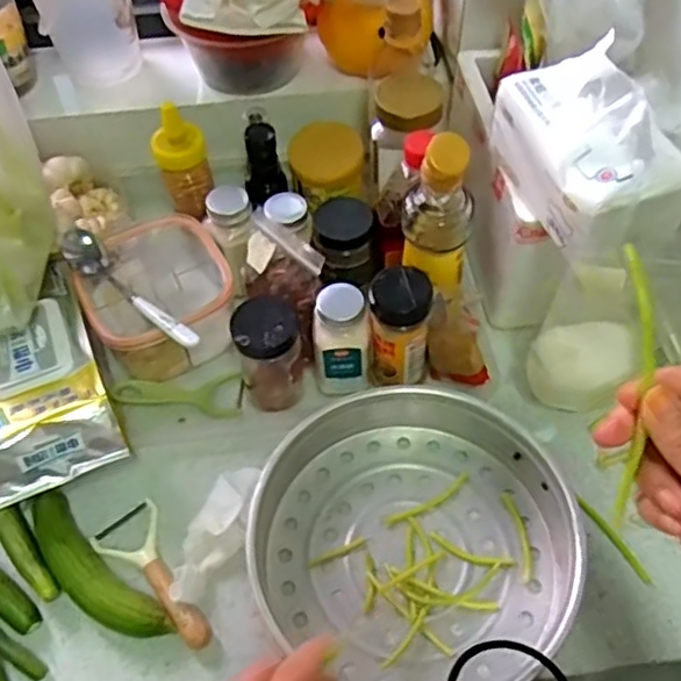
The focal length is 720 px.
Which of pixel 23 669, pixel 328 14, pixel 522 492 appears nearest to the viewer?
pixel 23 669

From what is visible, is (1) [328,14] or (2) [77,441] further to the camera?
(1) [328,14]

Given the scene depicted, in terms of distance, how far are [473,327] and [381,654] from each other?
289 millimetres

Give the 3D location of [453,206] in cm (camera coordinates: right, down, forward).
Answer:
(9.3, -11.0, 58.6)

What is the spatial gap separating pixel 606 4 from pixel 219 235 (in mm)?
408

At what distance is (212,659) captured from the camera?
1.859 ft

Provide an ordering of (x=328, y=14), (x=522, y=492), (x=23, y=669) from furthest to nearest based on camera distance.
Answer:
(x=328, y=14) > (x=522, y=492) > (x=23, y=669)

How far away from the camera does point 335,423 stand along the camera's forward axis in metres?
0.671

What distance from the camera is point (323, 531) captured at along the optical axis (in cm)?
62.4

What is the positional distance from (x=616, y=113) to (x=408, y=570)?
0.395 meters

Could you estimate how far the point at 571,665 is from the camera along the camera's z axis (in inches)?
21.59

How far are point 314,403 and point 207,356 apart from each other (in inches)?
4.83

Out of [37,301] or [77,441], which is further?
[37,301]

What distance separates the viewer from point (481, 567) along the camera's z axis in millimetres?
595

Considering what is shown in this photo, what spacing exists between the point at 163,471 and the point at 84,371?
0.124 meters

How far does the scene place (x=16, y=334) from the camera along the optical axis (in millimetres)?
639

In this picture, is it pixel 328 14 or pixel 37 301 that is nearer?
pixel 37 301

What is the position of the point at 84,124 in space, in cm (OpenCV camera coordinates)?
(-28.8, -24.3, 80.6)

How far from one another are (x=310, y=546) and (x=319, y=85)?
54.2cm

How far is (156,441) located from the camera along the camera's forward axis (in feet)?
2.228

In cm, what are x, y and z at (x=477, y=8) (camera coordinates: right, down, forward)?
(14.0, -34.0, 73.3)

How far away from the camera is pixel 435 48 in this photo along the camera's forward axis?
85.4 centimetres

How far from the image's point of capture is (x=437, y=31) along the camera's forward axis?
86.6 cm
